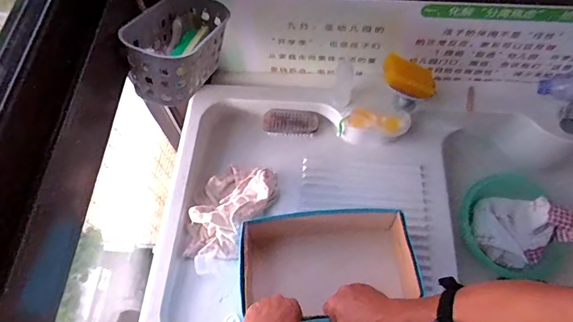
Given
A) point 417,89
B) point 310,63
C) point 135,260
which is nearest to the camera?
point 417,89

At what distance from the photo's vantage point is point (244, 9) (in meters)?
0.776

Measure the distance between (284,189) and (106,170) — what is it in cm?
71.2

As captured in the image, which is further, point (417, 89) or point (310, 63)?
point (310, 63)

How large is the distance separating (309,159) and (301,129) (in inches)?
2.79

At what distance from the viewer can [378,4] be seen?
708 mm

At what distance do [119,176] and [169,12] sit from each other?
0.775 m

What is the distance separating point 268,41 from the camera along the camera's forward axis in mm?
838

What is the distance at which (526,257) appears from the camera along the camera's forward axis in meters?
0.846

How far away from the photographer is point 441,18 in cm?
73.4

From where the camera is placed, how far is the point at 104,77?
0.577 metres

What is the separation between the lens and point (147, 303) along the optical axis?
0.699 meters

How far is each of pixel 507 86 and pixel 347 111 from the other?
1.216ft

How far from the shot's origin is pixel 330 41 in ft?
2.669

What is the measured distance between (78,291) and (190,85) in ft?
2.453

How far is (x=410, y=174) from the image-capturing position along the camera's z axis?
84.5 centimetres

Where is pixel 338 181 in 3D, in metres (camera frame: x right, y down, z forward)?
(0.113, 0.044, 0.843)

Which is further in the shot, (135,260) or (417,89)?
(135,260)

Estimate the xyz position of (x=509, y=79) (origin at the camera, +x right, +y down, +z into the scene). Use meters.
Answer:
(0.492, -0.181, 0.866)

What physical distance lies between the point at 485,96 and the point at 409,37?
0.813 ft

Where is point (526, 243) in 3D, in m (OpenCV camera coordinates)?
(0.520, 0.179, 0.850)

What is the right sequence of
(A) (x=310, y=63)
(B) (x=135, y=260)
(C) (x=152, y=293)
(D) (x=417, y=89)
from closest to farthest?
(C) (x=152, y=293), (D) (x=417, y=89), (A) (x=310, y=63), (B) (x=135, y=260)

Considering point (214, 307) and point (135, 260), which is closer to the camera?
point (214, 307)
